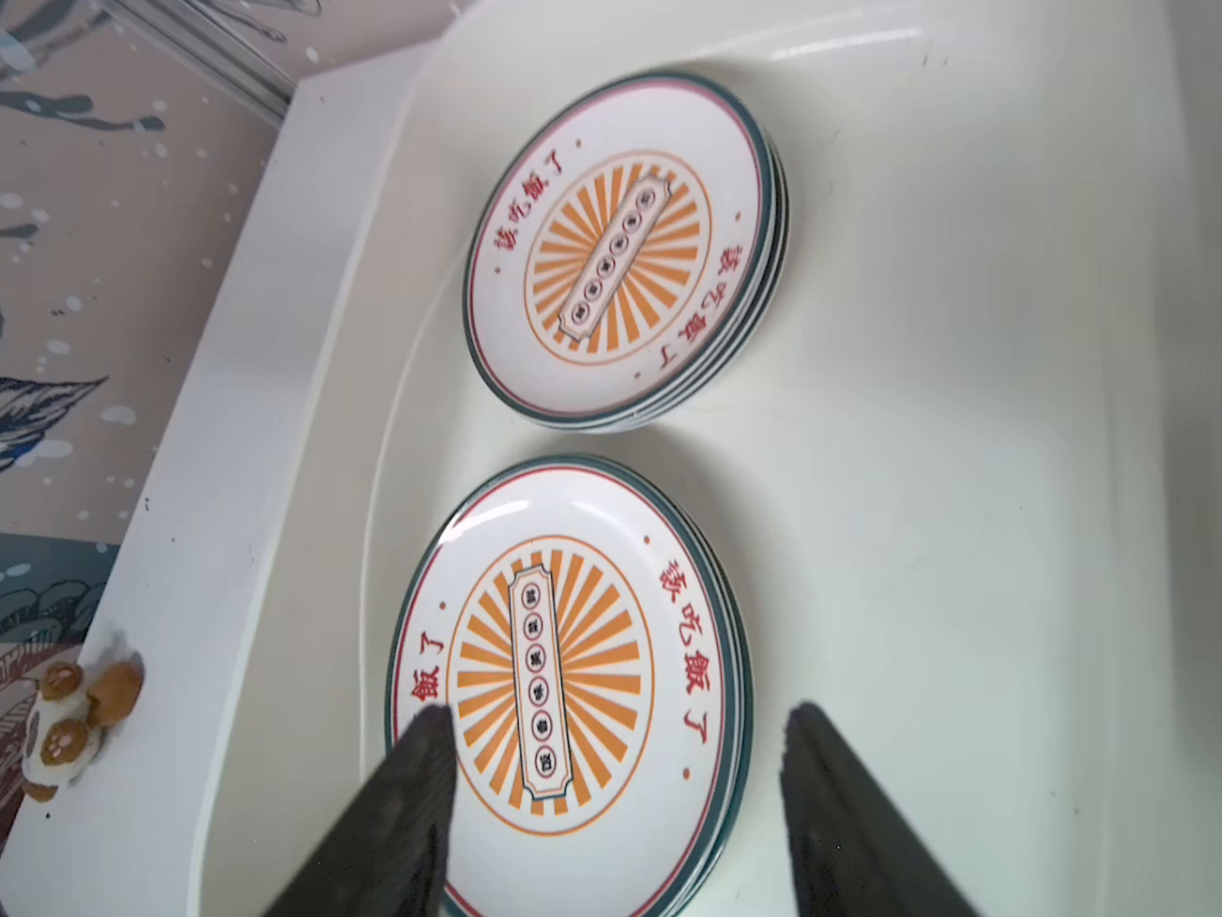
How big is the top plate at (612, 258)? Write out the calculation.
Real size ≈ 17.7 cm
Opposite edges: (531, 416), (700, 78)
Size in the image = √((700 − 531)² + (416 − 78)²) = 378 px
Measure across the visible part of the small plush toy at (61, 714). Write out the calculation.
Real size ≈ 5.8 cm
Opposite edges: (37, 695), (100, 744)
Size in the image = √((100 − 37)² + (744 − 695)²) = 80 px
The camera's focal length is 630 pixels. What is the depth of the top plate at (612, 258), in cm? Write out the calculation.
Depth = focal length × real size / size in the image = 630 × 17.7 / 378 = 29.5 cm
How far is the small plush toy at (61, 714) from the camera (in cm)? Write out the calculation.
Depth = focal length × real size / size in the image = 630 × 5.8 / 80 = 45.7 cm
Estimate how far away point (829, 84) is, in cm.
30.9
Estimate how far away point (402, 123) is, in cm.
34.7
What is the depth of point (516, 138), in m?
0.39
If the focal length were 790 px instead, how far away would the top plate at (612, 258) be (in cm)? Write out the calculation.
Depth = focal length × real size / size in the image = 790 × 17.7 / 378 = 37.0 cm
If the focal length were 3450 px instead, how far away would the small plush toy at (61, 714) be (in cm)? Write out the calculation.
Depth = focal length × real size / size in the image = 3450 × 5.8 / 80 = 250.1 cm
